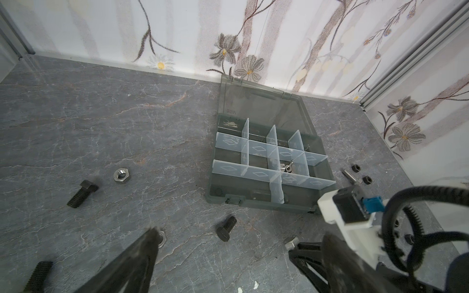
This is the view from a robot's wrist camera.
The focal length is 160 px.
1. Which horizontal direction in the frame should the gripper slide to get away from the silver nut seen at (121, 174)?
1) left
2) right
2
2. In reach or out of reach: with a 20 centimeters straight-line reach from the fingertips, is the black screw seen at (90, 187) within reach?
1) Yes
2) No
2
